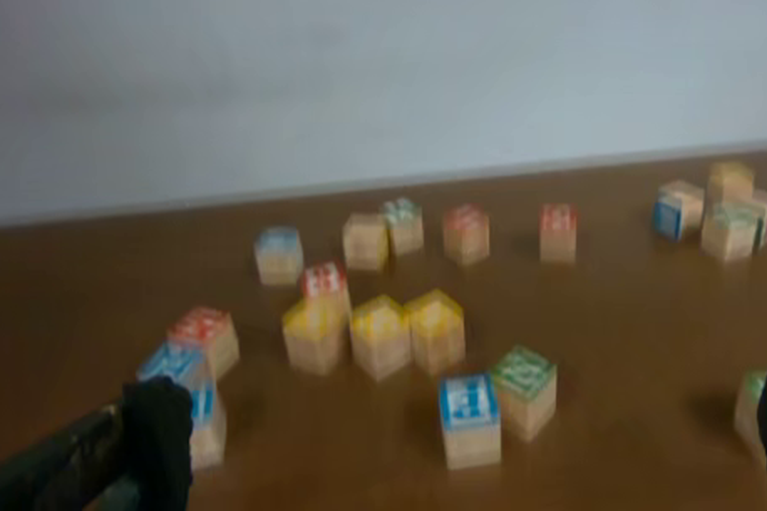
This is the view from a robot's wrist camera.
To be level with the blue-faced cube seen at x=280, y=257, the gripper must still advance 32.3 cm.
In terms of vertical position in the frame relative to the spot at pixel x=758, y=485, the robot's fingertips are further up.
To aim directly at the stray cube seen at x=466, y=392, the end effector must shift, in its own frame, down.
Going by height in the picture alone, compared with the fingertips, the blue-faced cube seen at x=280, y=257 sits higher.
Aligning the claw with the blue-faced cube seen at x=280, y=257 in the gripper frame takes 15.0 cm to the left and 16.5 cm down.
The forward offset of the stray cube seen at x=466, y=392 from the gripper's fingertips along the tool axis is 15.8 cm.
